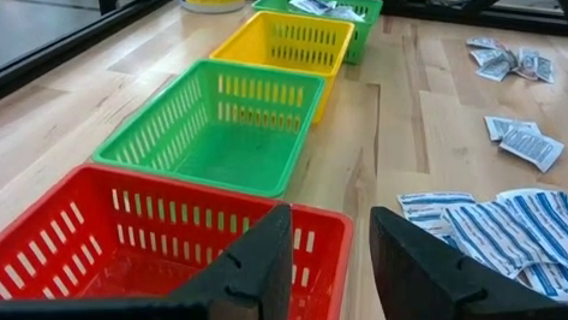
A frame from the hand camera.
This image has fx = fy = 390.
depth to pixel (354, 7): 58 cm
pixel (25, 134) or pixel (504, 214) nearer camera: Pixel (504, 214)
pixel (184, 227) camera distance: 24 cm
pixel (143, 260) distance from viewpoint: 26 cm
